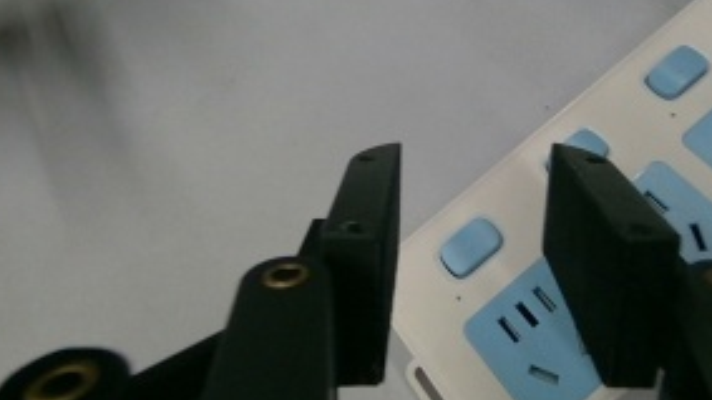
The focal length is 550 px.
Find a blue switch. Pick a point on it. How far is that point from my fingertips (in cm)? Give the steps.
Where the fingertips would meet: pixel (462, 177), depth: about 11.2 cm
Blue switch: pixel (471, 245), depth: about 16.3 cm
Ahead = object depth - fingertip depth = 16.3 - 11.2 = 5.1 cm
Right of the fingertips: about 0.7 cm
Down from the fingertips: about 2.3 cm
Distance = sqrt(ahead^2 + right^2 + down^2) = sqrt(5.1^2 + 0.7^2 + 2.3^2) = 5.6 cm
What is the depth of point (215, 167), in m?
0.239
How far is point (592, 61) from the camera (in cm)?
21.2
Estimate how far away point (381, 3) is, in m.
0.254
